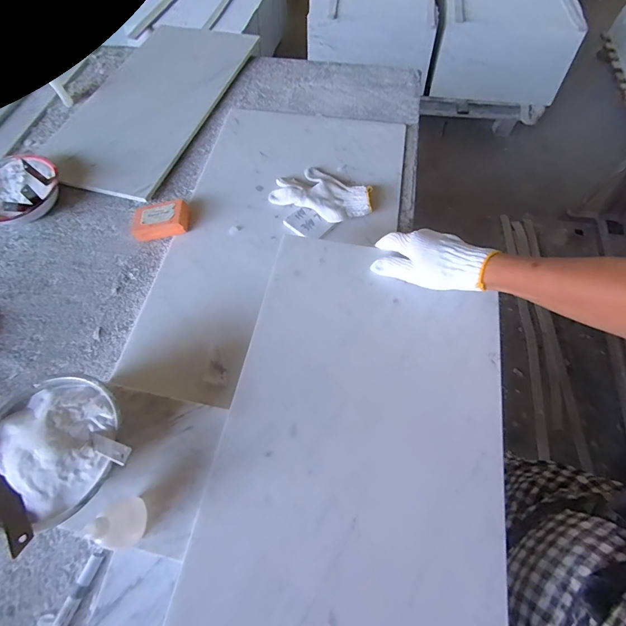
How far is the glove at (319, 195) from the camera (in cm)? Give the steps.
Opposite edges: (276, 179), (371, 212)
True size ≈ 18.8 cm
Size in pixels = √((371 − 276)² + (212 − 179)²) = 101 px
Focal length ≈ 330 px
Distance = focal length × true size / size in pixels = 330 × 18.8 / 101 = 61.4 cm
